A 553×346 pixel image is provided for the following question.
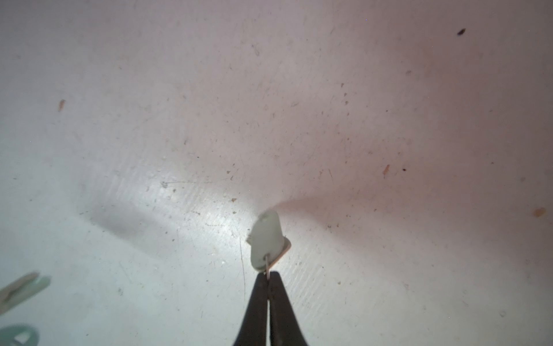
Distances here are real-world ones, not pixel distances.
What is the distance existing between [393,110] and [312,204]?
0.271ft

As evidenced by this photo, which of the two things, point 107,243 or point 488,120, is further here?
point 107,243

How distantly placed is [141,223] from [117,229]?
0.02m

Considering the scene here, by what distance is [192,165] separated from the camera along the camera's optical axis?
14.6 centimetres

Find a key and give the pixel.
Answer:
(266, 239)

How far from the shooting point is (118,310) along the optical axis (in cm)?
17.0

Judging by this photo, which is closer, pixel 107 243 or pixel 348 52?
pixel 348 52

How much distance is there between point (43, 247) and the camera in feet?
0.54

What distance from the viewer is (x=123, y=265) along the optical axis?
6.42 inches

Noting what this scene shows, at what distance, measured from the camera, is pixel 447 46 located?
4.95 inches

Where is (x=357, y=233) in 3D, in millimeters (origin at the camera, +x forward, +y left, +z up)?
(147, -70, -43)

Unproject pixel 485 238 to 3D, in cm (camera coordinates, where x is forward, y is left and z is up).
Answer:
(14.2, -16.1, -4.5)

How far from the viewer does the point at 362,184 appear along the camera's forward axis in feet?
0.46

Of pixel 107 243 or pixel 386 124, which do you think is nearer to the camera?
pixel 386 124

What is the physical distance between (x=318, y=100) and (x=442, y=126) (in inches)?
3.42

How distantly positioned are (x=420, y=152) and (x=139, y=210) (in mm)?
214

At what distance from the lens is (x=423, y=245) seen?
0.14 m

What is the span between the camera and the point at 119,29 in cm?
13.5
